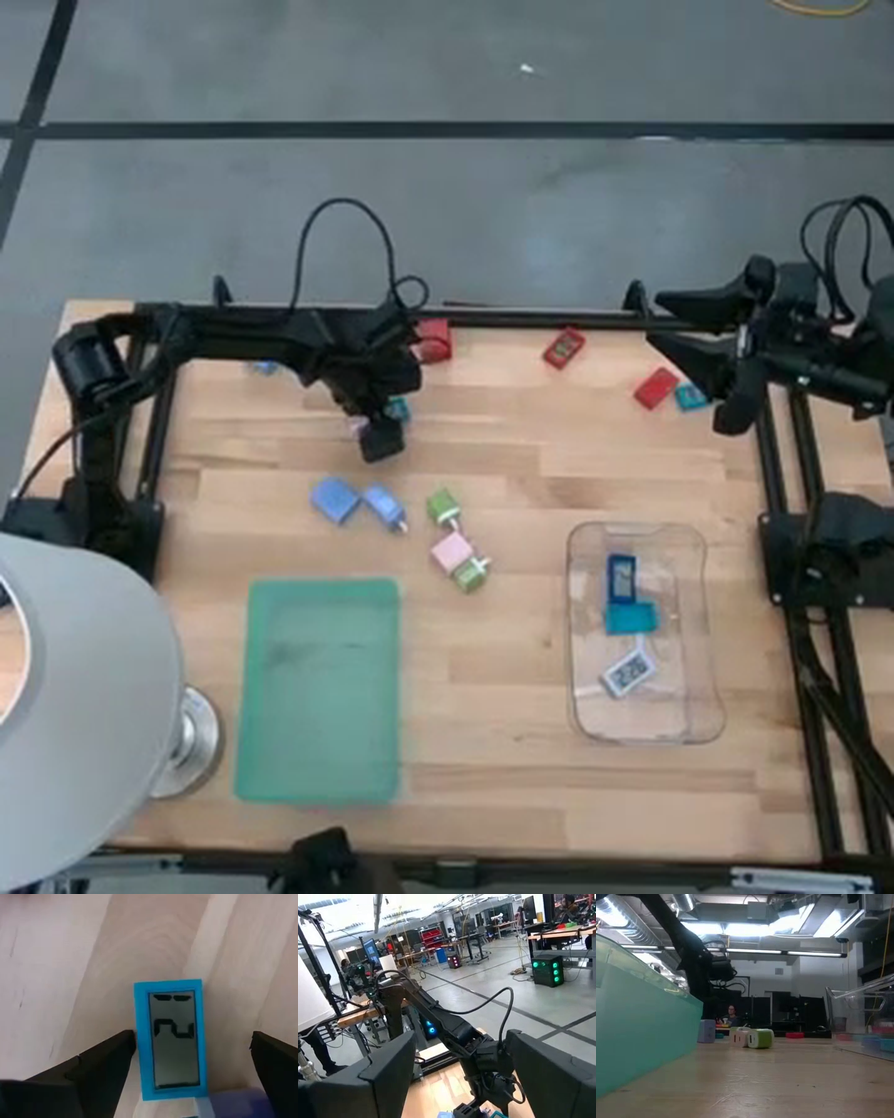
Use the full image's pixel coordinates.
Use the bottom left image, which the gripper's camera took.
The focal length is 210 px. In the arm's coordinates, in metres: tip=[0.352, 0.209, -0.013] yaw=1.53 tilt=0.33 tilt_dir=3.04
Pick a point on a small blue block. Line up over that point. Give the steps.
Small blue block: pixel (169, 1040)
Spot straight below the gripper: (190, 1039)
Offset right in the picture ≈ -0.011 m
Offset up in the picture ≈ 0.002 m
Picture right, in the arm's axes = (cos(yaw), sin(yaw)) = (cos(1.53), sin(1.53)) = (0.041, 0.999)
Picture up, in the arm's axes = (-sin(yaw), cos(yaw)) = (-0.999, 0.041)
Move = offset right × picture right + offset up × picture up = -0.011 × (0.041, 0.999) + 0.002 × (-0.999, 0.041) = (-0.002, -0.011) m
Target = tip + move = (0.352, 0.209) + (-0.002, -0.011) = (0.350, 0.198) m
Length of the move = √((-0.002)² + (-0.011)²) = 0.011 m
Lined up already (within 0.02 m)? 0.011 < 0.02, so yes
